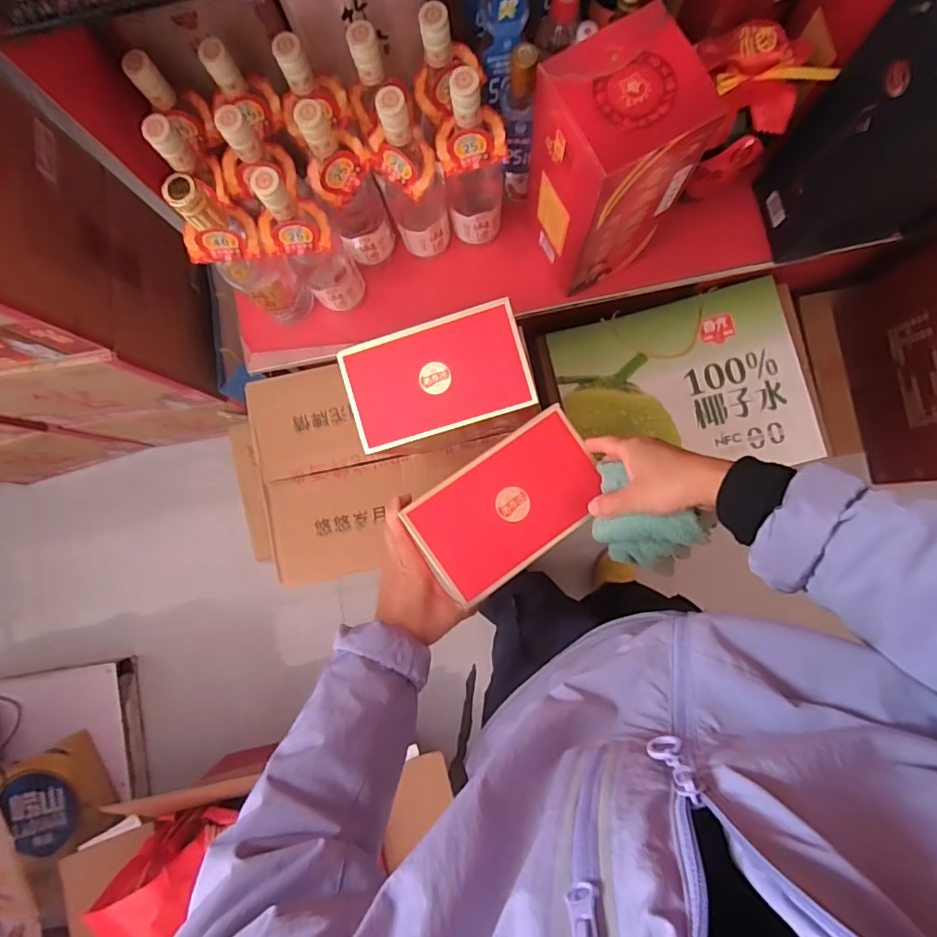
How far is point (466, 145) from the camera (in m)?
0.584
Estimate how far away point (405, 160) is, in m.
0.581
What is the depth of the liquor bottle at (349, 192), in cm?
61.2
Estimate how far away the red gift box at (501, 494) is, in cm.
49.0
